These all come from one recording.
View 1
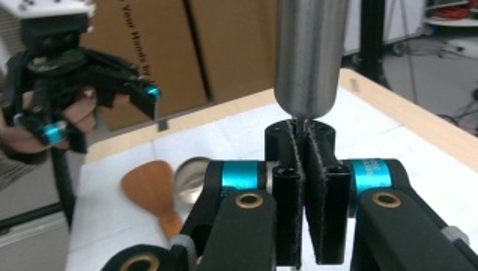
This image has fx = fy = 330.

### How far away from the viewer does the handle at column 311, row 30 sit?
Somewhere near 7.7 cm.

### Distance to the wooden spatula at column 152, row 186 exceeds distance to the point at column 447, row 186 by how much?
10.1 cm, approximately.

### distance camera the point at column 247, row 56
The depth is 200.4 cm.

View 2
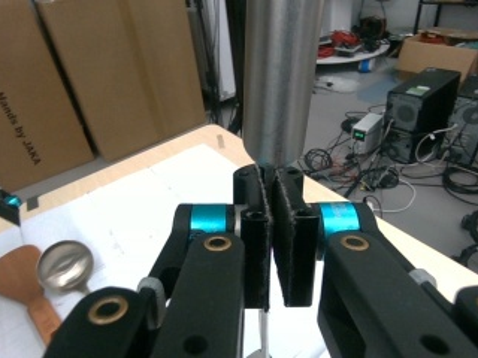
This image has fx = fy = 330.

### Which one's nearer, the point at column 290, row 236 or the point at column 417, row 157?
Should be the point at column 290, row 236.

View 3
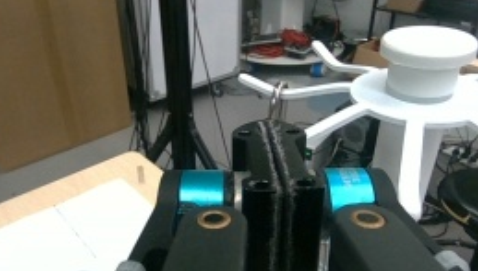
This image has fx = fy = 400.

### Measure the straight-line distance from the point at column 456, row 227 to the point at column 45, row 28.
Best guess: 198.4 cm.

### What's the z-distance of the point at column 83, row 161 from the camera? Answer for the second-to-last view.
It's roughly 200.4 cm from the lens.

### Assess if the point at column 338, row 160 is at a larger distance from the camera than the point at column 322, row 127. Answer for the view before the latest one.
Nope.

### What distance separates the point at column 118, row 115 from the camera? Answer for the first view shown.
It's about 199.8 cm away.

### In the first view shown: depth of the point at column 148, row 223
Looks like 43.1 cm.

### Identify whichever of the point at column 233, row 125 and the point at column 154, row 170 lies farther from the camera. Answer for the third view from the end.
The point at column 233, row 125 sits farther back.

